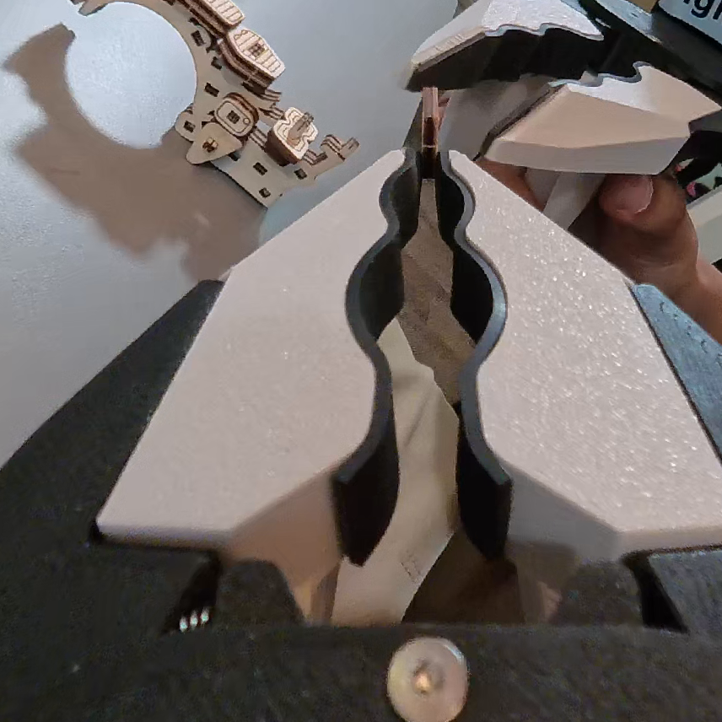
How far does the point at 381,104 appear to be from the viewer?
337mm

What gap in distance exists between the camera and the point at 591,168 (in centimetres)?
14.9

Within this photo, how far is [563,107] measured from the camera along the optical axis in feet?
0.452

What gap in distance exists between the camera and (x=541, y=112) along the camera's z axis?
13.5 centimetres

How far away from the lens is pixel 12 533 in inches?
2.88

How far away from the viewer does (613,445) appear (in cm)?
7.3

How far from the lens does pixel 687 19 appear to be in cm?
22.7
